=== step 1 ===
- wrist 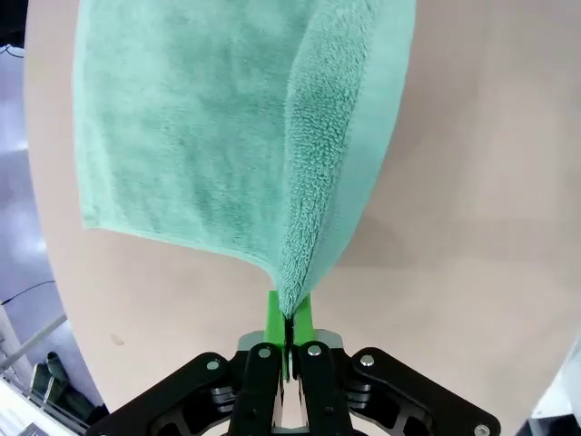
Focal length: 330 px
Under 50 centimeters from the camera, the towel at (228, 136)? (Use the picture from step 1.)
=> yes
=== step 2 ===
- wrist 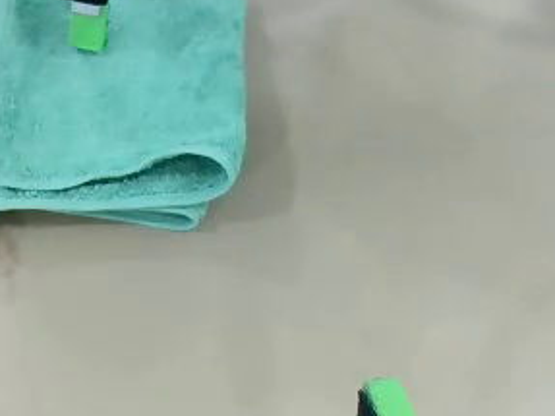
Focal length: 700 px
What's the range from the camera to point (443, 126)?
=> 44.8 centimeters
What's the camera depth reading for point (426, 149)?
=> 43.7 centimeters
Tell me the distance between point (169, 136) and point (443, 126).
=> 17.9 centimeters
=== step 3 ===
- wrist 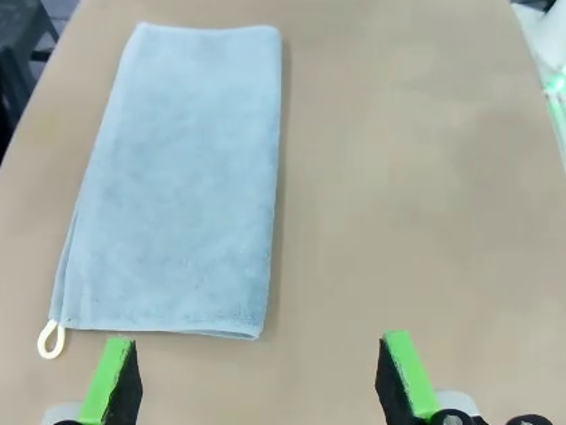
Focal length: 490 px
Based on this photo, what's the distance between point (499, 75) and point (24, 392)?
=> 61.3 centimeters
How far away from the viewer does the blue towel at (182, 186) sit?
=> 42.9 centimeters
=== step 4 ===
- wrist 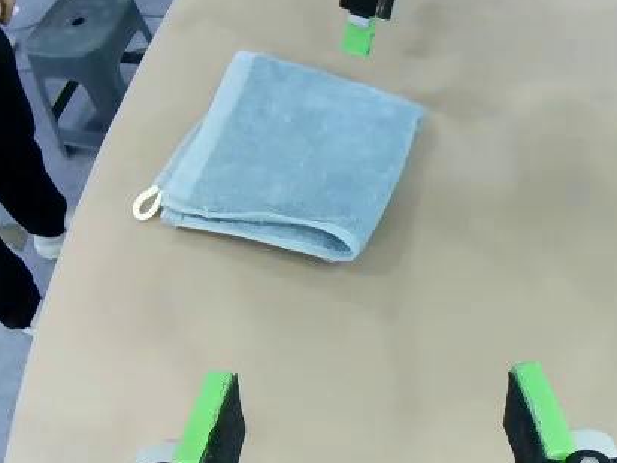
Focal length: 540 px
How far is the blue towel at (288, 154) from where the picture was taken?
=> 46.1 centimeters
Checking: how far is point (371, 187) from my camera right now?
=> 44.3 centimeters
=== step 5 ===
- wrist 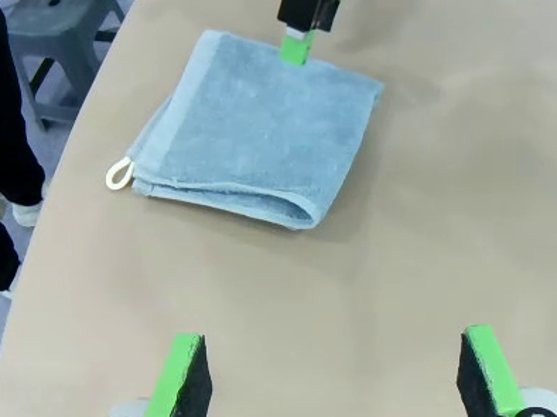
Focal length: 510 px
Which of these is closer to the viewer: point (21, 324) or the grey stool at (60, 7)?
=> point (21, 324)
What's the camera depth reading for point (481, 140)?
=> 45.0 centimeters
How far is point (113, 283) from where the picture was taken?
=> 39.8 centimeters
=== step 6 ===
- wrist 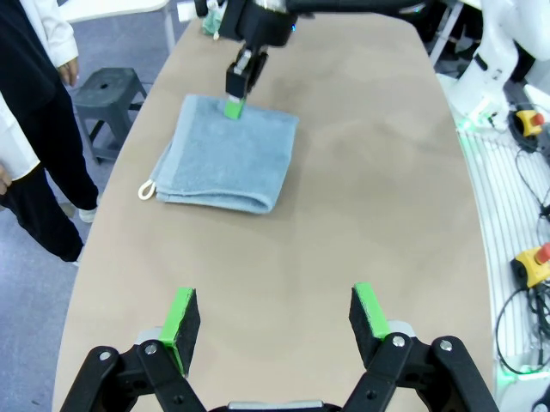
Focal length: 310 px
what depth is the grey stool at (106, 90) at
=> 118.0 centimeters
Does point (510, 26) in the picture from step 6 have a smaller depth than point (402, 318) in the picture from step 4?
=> no
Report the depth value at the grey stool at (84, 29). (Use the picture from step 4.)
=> 126.9 centimeters
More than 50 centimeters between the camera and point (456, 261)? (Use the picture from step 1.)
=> no
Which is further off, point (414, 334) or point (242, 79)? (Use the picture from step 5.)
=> point (242, 79)
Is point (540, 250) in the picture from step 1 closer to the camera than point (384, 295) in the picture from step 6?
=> yes
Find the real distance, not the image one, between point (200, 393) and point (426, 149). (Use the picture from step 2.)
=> 20.6 centimeters
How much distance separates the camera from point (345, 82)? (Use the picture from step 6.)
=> 56.5 centimeters
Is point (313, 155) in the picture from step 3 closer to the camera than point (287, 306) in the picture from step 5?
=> no
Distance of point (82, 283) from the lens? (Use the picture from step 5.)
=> 39.9 centimeters
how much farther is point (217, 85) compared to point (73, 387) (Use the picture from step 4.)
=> 13.3 centimeters
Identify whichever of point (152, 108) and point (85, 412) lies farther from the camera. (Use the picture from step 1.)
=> point (85, 412)
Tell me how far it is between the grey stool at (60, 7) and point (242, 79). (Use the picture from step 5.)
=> 104.8 centimeters
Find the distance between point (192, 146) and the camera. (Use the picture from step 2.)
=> 38.4 centimeters
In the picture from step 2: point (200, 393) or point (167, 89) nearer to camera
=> point (200, 393)
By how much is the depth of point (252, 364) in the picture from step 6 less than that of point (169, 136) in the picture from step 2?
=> 6.0 centimeters
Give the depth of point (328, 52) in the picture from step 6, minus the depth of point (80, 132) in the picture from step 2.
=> 21.7 centimeters
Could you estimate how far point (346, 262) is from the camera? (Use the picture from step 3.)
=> 41.4 centimeters
